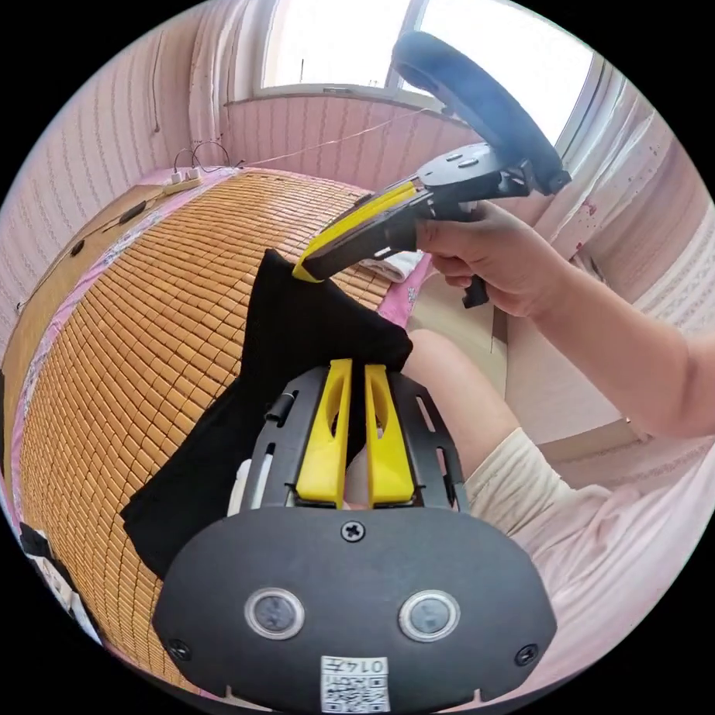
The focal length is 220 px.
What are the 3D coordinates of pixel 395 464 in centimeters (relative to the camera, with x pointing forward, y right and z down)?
(6.8, 1.3, 3.6)

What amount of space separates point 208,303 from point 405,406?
470mm

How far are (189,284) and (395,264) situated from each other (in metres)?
0.49

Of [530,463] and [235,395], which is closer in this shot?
[530,463]

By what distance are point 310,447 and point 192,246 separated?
2.292 feet

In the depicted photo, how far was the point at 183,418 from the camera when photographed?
0.29m

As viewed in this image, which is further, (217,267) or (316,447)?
(217,267)

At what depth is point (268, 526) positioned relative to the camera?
0.145ft

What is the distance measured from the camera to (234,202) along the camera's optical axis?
0.59 m

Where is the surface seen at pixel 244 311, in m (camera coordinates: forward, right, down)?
(0.399, -0.227, -0.093)

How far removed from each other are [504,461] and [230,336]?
484 mm

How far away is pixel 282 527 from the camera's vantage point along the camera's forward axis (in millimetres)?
44

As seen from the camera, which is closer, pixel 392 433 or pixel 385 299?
pixel 392 433

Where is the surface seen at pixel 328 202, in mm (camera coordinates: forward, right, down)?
(650, -104, -546)

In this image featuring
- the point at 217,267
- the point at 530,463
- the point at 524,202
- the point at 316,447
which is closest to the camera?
the point at 316,447

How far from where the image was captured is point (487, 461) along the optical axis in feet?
0.76

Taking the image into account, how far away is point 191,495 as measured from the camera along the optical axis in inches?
9.20

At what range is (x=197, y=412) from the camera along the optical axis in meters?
0.30

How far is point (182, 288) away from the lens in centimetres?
40.5

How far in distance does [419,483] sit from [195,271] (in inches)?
24.31

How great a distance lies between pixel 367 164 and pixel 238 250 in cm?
109.0

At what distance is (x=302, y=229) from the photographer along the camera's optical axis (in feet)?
1.79

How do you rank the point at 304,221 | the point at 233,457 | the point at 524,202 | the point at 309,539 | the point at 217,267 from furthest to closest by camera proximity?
the point at 524,202, the point at 304,221, the point at 217,267, the point at 233,457, the point at 309,539
